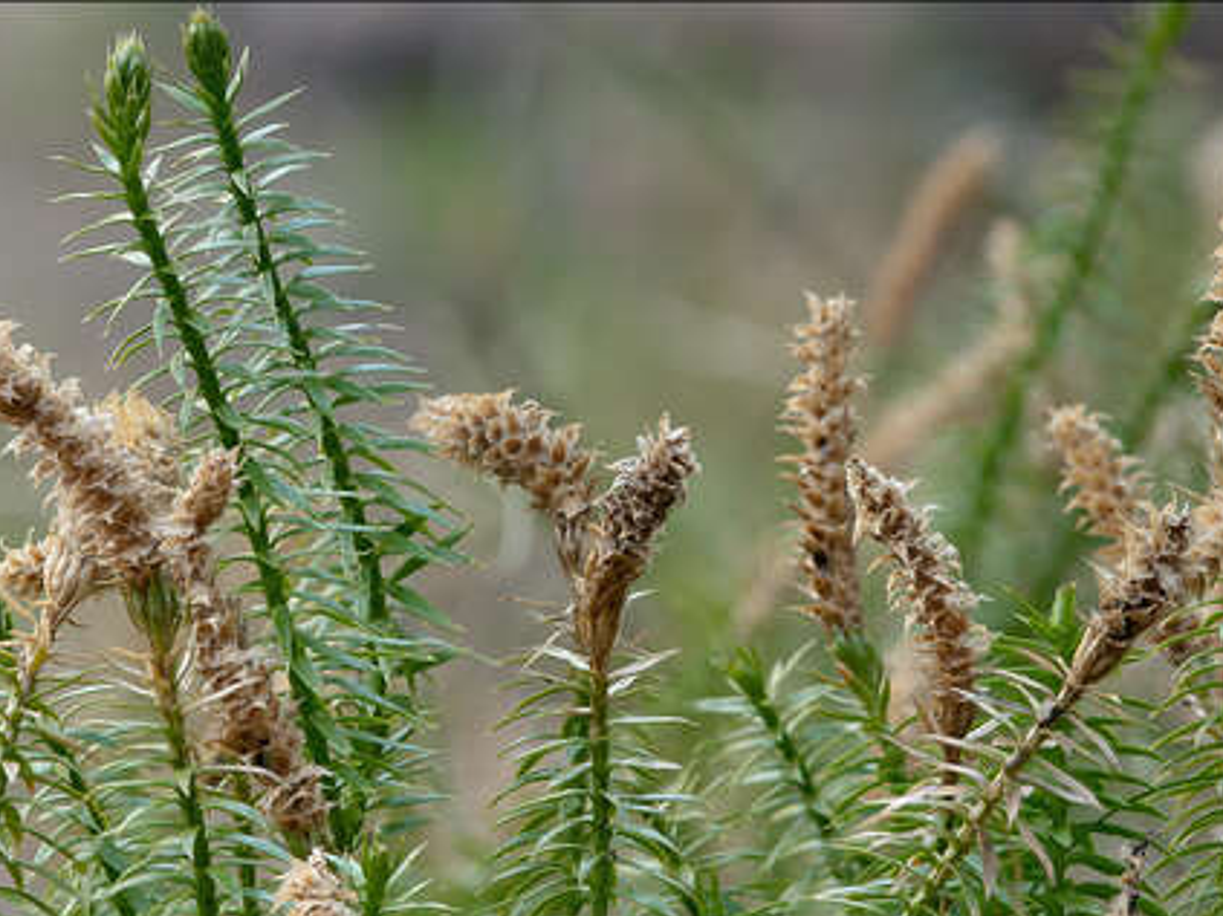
how long is the fuzzy brown spike seen at <825, 460>
Answer in a sentence. -> The length of the fuzzy brown spike seen at <825, 460> is about 2.7 cm.
For my lab report, what is the width of the brown seed cone seen at <235, 660>? Answer in a sentence. -> The brown seed cone seen at <235, 660> is approximately 0.5 cm in width.
The fuzzy brown spike seen at <825, 460>: how wide? Answer in a sentence. -> To grasp the fuzzy brown spike seen at <825, 460>, the gripper must open about 0.5 cm.
Give me the depth of the fuzzy brown spike seen at <825, 460>. Answer in a sentence. -> The fuzzy brown spike seen at <825, 460> sits 19.8 cm from the camera.
Need to know how long the brown seed cone seen at <235, 660> is before moving on. Answer in a sentence. -> The true length of the brown seed cone seen at <235, 660>, not its pixel size, is 2.6 cm.
